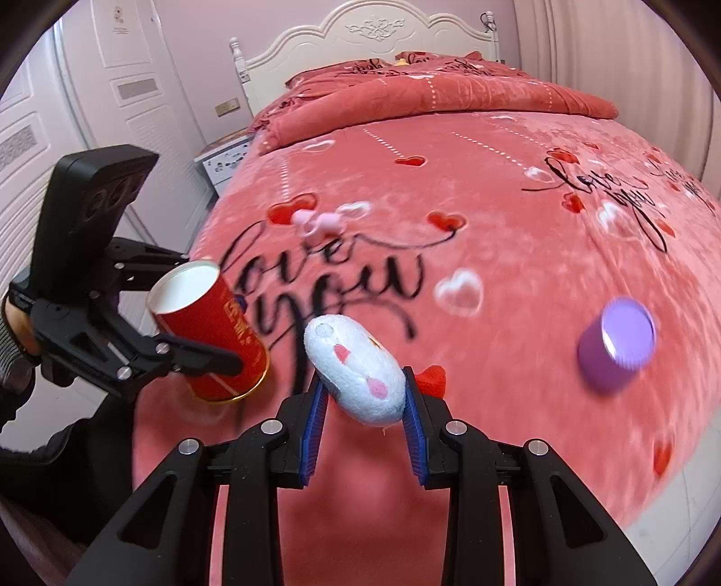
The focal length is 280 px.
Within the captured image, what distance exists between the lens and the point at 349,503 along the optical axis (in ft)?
0.484

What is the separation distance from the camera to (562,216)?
0.946 ft

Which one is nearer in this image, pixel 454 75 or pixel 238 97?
pixel 454 75

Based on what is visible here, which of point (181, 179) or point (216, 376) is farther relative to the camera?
point (181, 179)

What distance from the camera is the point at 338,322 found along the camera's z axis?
116 millimetres

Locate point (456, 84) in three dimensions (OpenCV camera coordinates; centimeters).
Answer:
(31.0, -70.5, 63.4)

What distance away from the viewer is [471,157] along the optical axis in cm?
43.7

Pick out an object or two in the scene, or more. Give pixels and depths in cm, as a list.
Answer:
- white plush toy (355,369): 9.8 cm

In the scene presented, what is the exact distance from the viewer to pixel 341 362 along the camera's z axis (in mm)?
100

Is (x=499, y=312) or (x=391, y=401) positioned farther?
(x=499, y=312)

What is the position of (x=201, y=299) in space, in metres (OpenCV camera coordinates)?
(-0.085, -0.003, 0.134)

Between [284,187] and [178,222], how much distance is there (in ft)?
3.479

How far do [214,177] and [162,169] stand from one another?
1.456ft

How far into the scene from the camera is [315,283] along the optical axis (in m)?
0.289

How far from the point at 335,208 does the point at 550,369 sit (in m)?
0.335

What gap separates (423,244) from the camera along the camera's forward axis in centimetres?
29.4

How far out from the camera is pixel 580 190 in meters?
0.325

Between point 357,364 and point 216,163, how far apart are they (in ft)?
5.849
